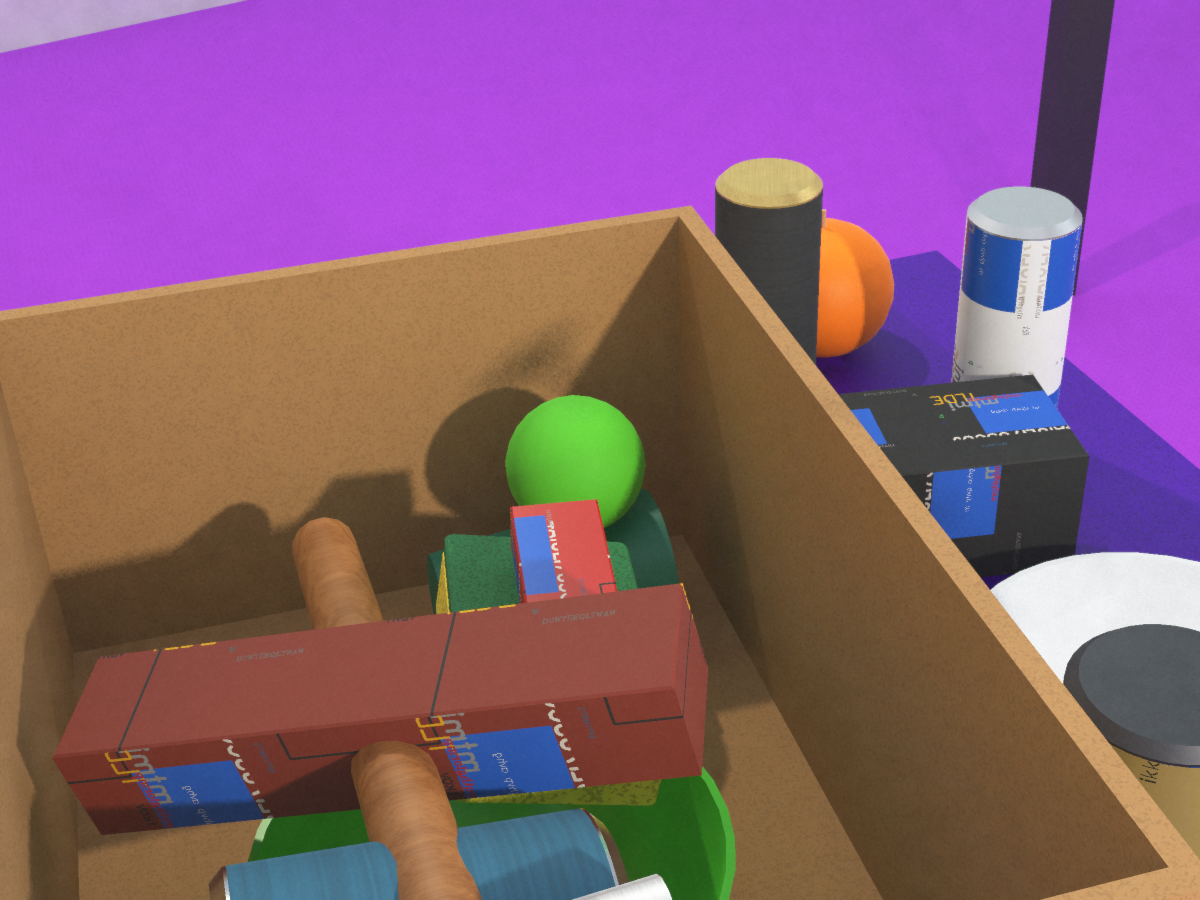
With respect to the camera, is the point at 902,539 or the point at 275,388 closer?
the point at 902,539

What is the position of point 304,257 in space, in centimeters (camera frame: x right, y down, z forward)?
(-44.9, -29.3, 257.2)

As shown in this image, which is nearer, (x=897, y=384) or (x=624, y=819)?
(x=624, y=819)

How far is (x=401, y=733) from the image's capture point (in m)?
0.504

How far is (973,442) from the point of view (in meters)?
0.758

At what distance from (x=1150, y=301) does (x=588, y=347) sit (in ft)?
5.930

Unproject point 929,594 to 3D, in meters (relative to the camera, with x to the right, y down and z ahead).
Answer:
(0.102, 0.045, 0.522)

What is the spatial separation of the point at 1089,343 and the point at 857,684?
1.779 metres

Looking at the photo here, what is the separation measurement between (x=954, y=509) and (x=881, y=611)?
0.201 m

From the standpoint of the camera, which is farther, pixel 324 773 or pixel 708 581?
pixel 708 581

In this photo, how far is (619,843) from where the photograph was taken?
0.619 metres

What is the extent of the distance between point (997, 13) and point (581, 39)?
2.734 feet

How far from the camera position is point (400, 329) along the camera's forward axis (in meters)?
0.709

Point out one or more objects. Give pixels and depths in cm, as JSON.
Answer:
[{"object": "box", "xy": [392, 683], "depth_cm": 51.3}, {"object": "ball", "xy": [576, 456], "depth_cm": 66.2}]

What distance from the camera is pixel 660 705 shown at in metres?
0.487

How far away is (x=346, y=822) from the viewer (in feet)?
2.010

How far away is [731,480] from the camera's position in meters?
0.711

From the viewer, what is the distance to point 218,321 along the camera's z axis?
0.685 meters
